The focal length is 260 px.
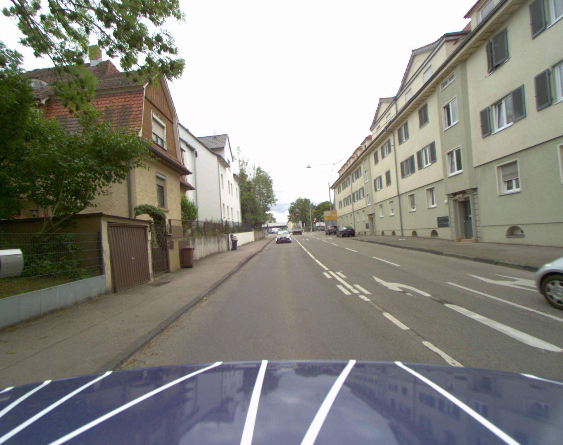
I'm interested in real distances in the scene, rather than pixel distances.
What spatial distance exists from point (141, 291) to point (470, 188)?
16.6 meters

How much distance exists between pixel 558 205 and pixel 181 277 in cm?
1468

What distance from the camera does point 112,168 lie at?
21.0ft

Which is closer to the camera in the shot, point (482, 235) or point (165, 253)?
point (165, 253)

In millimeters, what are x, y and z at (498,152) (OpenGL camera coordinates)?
(10224, 3272, -13126)

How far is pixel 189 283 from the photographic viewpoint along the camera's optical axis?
8.40 metres

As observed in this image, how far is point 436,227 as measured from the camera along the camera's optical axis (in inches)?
737

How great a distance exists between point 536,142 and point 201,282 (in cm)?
1411

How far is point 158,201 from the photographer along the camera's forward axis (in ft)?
42.7

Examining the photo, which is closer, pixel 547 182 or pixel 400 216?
pixel 547 182

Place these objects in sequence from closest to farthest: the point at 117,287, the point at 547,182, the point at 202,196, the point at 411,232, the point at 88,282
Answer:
the point at 88,282
the point at 117,287
the point at 547,182
the point at 411,232
the point at 202,196

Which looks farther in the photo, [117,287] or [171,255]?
[171,255]

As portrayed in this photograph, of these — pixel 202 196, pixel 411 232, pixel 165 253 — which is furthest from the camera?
pixel 202 196

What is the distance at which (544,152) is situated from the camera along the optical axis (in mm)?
10998

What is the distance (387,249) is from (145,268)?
14345 mm

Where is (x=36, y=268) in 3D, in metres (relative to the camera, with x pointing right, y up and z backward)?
(-5.84, -1.10, -5.77)

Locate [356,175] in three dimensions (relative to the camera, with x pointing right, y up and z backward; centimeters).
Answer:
(1041, 652, -3762)

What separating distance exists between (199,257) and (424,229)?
54.6ft

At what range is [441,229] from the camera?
59.6 ft

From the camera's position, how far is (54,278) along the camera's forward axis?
581 cm

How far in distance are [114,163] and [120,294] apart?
3572 millimetres

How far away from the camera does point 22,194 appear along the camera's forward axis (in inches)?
245

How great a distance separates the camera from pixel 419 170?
67.1ft
